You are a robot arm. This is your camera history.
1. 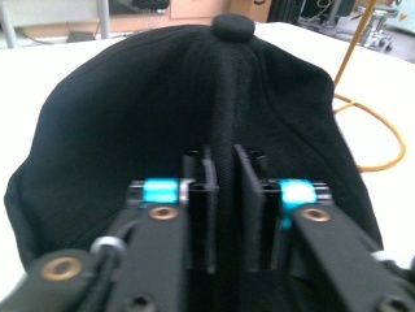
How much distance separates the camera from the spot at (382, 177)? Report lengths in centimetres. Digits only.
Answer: 22.9
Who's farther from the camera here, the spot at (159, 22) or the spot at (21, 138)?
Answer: spot at (159, 22)
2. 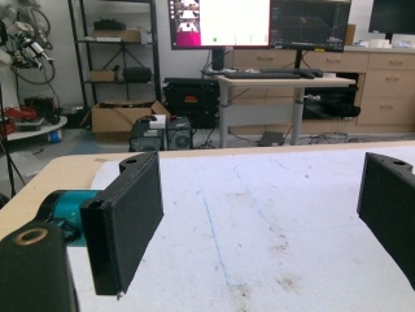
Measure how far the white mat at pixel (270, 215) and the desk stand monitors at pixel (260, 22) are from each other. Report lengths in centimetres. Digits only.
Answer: 166.1
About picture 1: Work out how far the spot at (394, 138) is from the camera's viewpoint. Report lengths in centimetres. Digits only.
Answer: 28.0
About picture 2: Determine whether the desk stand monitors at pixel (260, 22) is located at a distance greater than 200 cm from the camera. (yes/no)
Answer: no
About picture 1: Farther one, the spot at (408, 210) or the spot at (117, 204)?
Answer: spot at (408, 210)
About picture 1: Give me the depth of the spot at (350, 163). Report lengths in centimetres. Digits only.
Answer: 11.8
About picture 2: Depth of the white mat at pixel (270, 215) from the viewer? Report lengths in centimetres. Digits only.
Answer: 28.0
